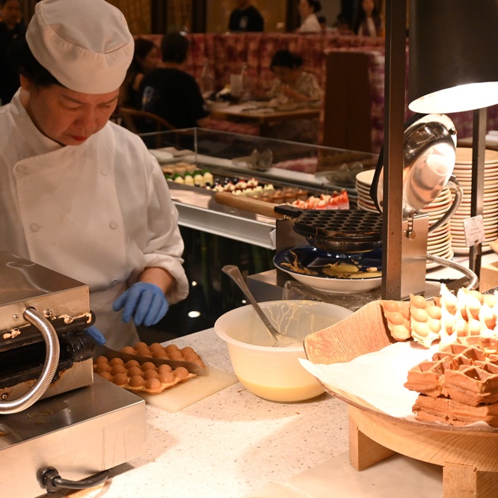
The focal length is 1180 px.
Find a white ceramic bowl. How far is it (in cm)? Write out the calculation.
Position in the image: (275, 360)
Endpoints: (238, 375), (336, 305)
Span in pixels = sqrt((336 - 238)^2 + (375 - 305)^2) = 120 px
Physical span: about 20.2 cm
Distance from the camera = focal length * physical span / span in pixels = 1180 * 20.2 / 120 = 198.6 cm
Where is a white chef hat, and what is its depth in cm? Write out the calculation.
Position in the image: (81, 42)
Endpoints: (36, 7), (124, 75)
Span in pixels = sqrt((124 - 36)^2 + (75 - 7)^2) = 111 px
Physical span: about 22.1 cm
Distance from the camera = focal length * physical span / span in pixels = 1180 * 22.1 / 111 = 234.9 cm
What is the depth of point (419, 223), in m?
2.040
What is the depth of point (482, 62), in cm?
171.7
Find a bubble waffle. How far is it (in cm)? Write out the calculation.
Position in the image: (148, 369)
Endpoints: (95, 372), (203, 364)
Span in pixels = sqrt((203 - 95)^2 + (372 - 364)^2) = 108 px
Physical span: about 18.5 cm
Distance from the camera = focal length * physical span / span in pixels = 1180 * 18.5 / 108 = 202.1 cm
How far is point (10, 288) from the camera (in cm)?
170.7
